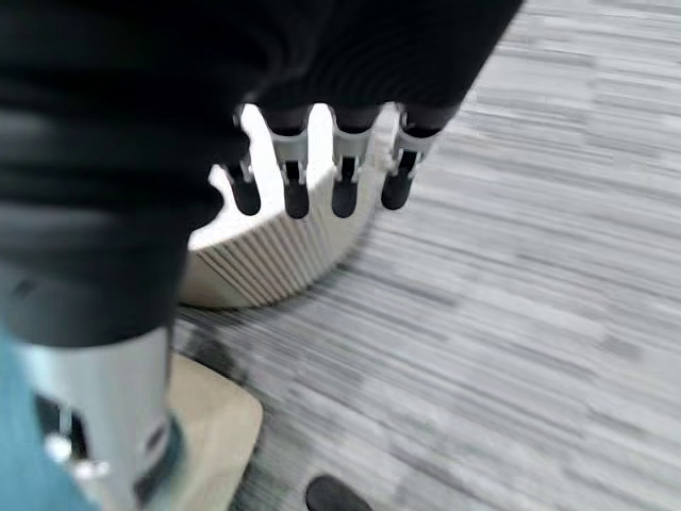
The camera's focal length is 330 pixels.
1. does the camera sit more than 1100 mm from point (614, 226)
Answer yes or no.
No
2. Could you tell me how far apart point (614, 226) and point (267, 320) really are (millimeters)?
651
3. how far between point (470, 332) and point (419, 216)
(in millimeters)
246
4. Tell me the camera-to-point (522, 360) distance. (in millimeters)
535
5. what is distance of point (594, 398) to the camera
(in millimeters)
496
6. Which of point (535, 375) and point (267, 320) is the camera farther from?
point (267, 320)
